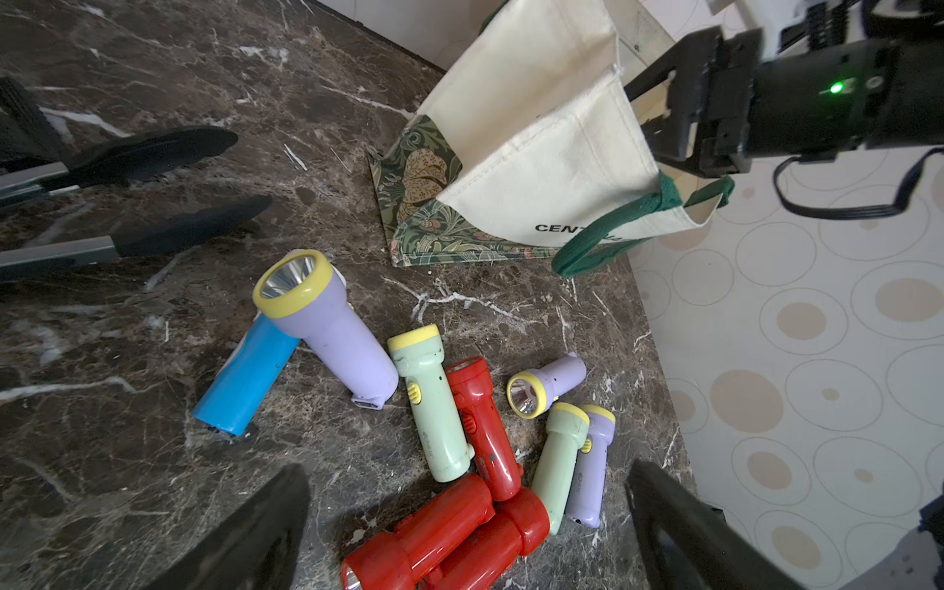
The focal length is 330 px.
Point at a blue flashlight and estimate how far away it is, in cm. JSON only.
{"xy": [244, 378], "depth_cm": 19.7}
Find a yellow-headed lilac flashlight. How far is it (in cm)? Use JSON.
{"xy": [331, 338], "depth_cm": 20.8}
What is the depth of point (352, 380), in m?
0.23
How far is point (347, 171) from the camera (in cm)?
32.5
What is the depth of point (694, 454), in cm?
66.3
